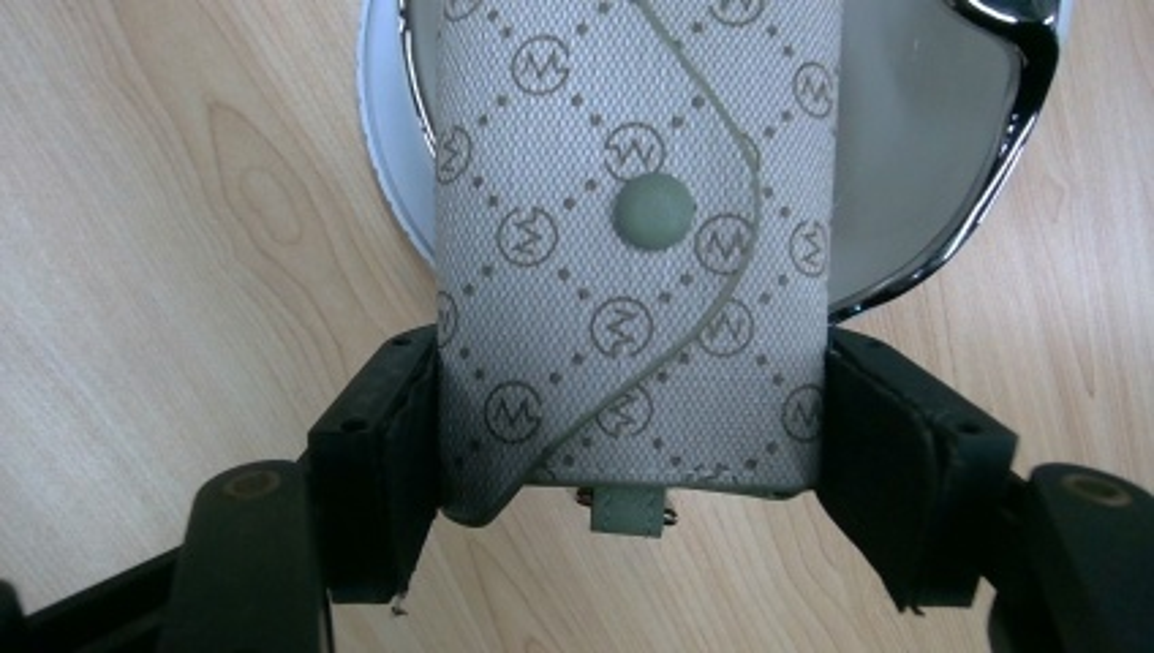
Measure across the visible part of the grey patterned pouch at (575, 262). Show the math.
True size ≈ 5.4 cm
Edges: (439, 262), (828, 262)
Size in the image = 828 - 439 = 389 px
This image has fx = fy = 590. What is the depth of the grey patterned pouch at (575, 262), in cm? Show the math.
Distance from the camera = focal length * true size / size in the image = 590 * 5.4 / 389 = 8.2 cm
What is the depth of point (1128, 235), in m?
0.269
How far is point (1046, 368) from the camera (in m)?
0.271
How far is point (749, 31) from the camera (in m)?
0.078
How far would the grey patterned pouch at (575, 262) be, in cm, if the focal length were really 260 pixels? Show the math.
Distance from the camera = focal length * true size / size in the image = 260 * 5.4 / 389 = 3.6 cm
